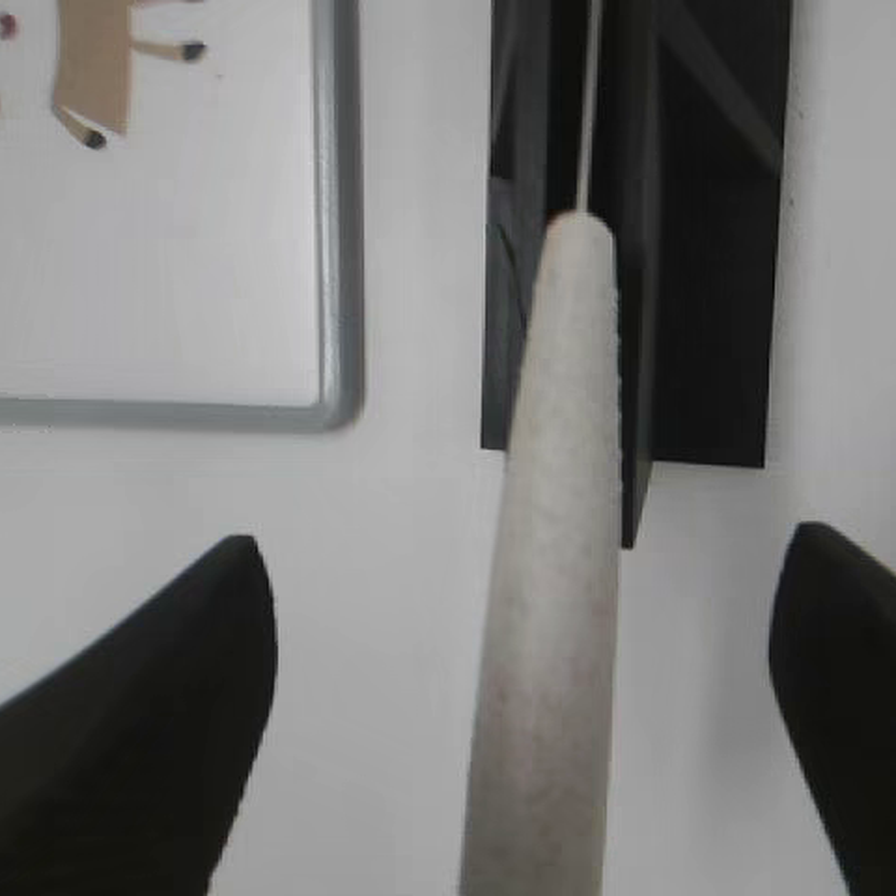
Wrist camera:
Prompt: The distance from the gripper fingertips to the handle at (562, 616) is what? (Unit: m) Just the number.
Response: 0.006

